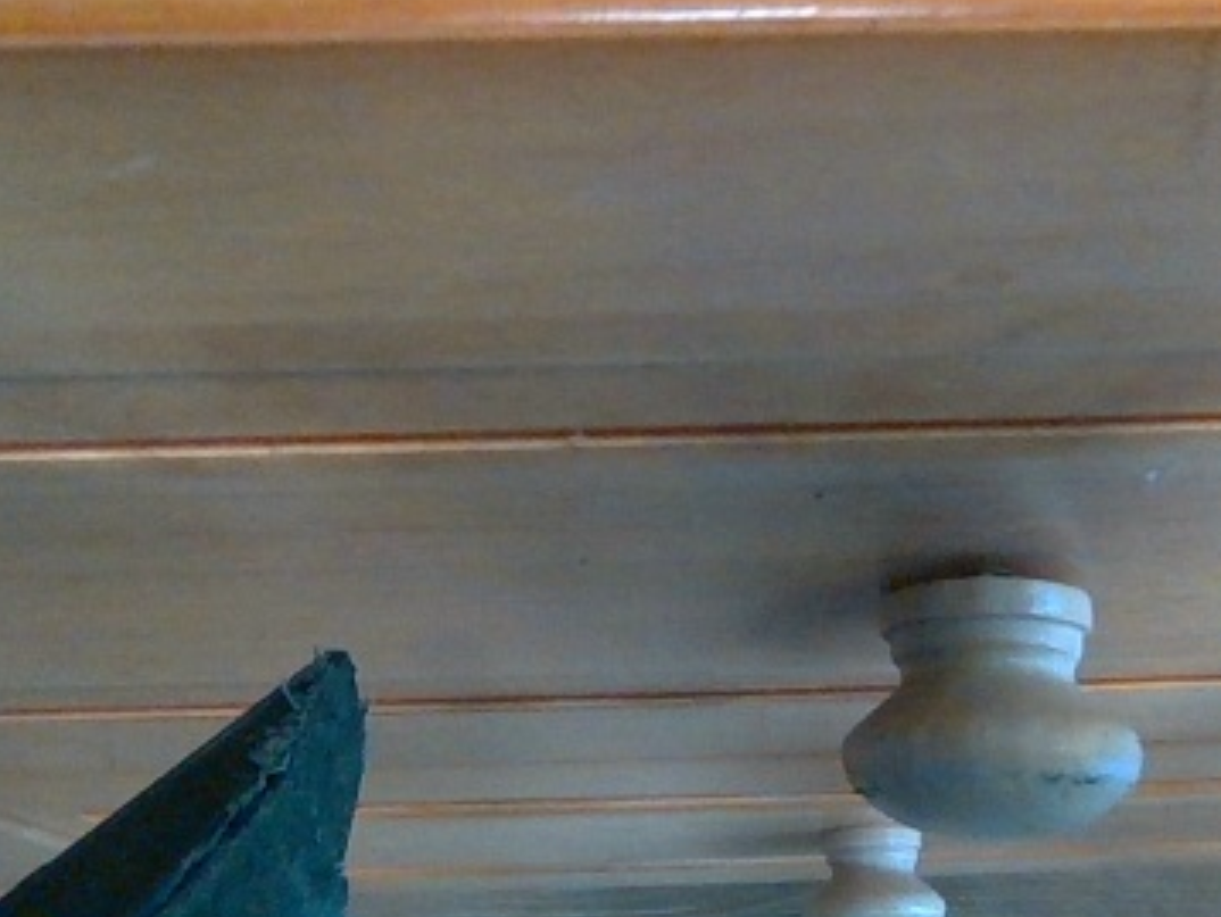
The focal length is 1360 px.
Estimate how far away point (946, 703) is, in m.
0.109
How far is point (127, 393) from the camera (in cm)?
8.2
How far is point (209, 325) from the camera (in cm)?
7.4
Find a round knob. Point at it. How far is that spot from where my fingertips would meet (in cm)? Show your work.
Where the fingertips would meet: at (891, 690), depth: about 10.0 cm
Round knob: at (990, 744), depth: about 10.7 cm
Ahead = object depth - fingertip depth = 10.7 - 10.0 = 0.7 cm
Right of the fingertips: about 0.8 cm
Down from the fingertips: about 0.6 cm
Distance = sqrt(ahead^2 + right^2 + down^2) = sqrt(0.7^2 + 0.8^2 + 0.6^2) = 1.2 cm
